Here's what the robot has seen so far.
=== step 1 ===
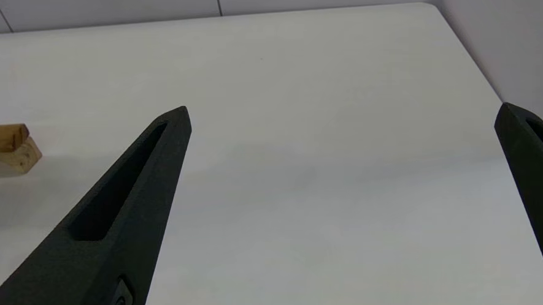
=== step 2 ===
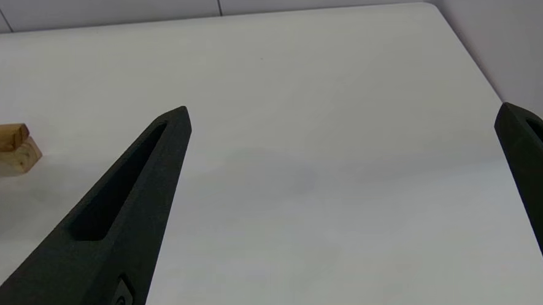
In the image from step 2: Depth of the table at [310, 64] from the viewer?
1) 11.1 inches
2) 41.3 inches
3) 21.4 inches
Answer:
3
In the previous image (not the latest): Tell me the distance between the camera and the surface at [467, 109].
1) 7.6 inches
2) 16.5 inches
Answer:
2
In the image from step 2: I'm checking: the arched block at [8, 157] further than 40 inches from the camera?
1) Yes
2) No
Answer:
2
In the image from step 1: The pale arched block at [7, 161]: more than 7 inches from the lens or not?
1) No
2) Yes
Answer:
2
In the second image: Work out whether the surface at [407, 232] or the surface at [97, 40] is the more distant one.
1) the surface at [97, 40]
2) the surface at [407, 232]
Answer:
1
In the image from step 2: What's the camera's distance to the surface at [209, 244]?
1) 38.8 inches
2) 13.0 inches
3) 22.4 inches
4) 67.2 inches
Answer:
2
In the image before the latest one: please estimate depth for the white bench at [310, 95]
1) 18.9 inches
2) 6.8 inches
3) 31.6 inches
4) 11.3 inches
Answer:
1
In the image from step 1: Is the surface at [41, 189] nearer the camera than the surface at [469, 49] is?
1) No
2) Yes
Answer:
2
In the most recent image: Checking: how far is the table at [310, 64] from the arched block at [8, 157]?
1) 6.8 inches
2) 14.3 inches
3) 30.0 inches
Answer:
2
